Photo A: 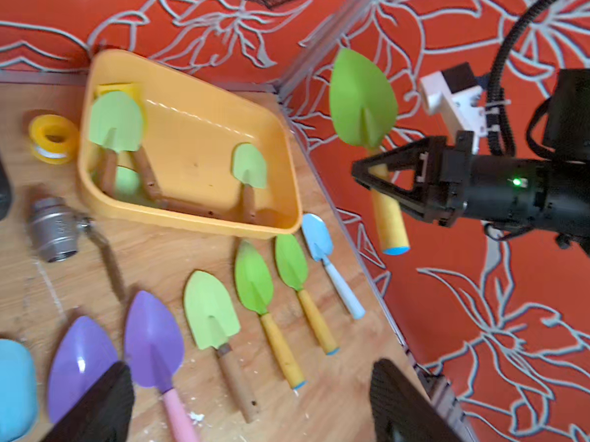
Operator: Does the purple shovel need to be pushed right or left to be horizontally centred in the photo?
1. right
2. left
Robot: 1
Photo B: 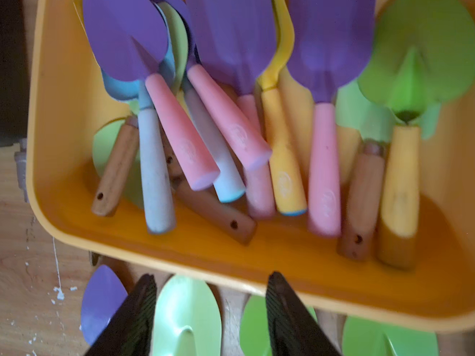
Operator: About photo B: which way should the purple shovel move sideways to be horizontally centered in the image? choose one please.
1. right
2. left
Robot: 2
